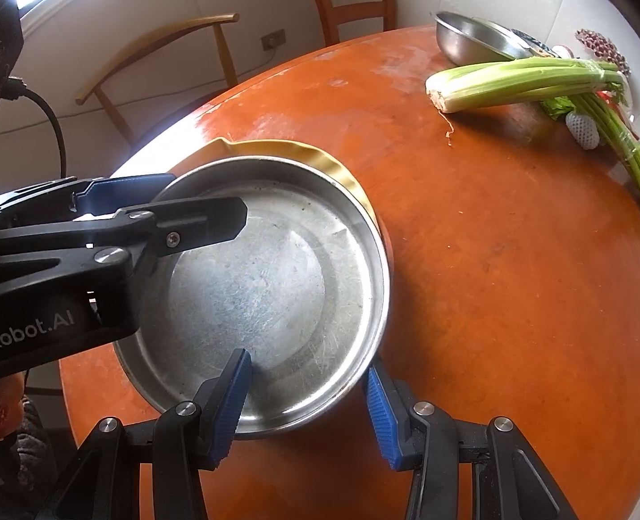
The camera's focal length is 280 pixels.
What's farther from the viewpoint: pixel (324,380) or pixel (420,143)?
pixel (420,143)
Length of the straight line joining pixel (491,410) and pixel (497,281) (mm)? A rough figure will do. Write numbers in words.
eighty-eight millimetres
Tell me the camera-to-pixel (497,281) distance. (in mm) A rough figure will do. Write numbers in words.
one hundred sixty-five millimetres
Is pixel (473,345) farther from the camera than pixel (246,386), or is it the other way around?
pixel (473,345)
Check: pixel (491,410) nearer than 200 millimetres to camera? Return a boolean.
true
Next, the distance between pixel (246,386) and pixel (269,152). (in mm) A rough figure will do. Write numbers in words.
one hundred twenty-three millimetres
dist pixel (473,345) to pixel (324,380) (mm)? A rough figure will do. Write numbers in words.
one hundred one millimetres
